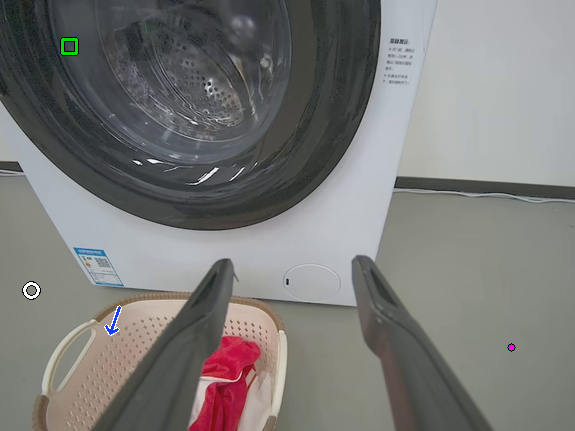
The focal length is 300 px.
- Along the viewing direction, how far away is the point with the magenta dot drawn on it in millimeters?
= 538
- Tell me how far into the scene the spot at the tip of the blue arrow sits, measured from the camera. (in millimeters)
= 467
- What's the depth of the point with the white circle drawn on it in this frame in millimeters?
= 706
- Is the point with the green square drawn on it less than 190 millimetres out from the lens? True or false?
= False.
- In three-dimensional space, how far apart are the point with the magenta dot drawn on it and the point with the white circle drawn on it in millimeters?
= 1082
